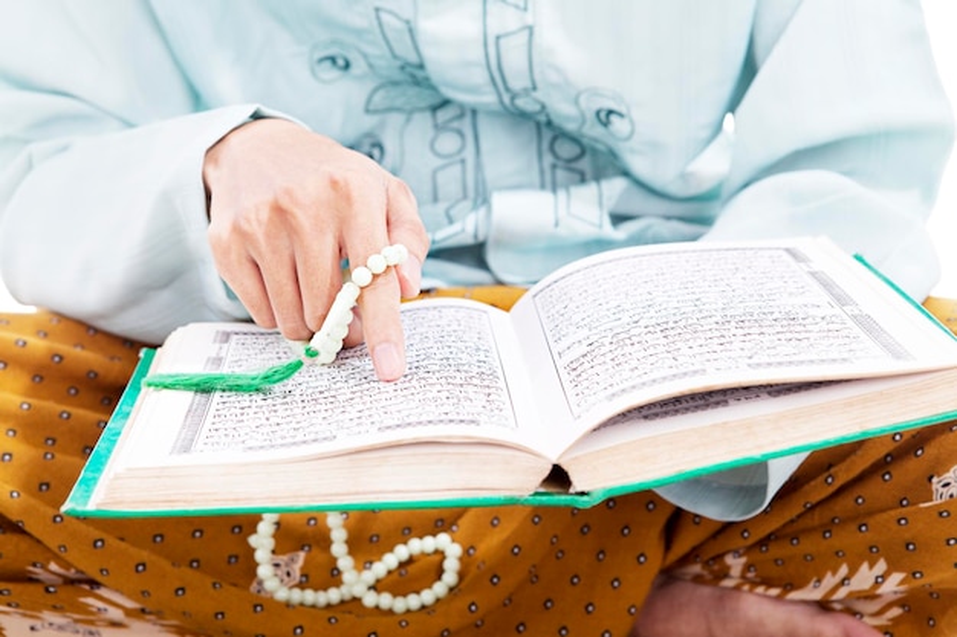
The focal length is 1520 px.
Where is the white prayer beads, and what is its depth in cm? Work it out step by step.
Position in the image: (355, 576)
Edge pixels: (256, 562), (457, 576)
Span in pixels = sqrt((457 - 256)^2 + (576 - 562)^2) = 201 px
Actual span ≈ 9.5 cm
Depth = focal length * actual span / span in pixels = 1520 * 9.5 / 201 = 71.8 cm
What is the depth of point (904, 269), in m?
0.751
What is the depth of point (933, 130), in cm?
79.4
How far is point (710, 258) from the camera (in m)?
0.693
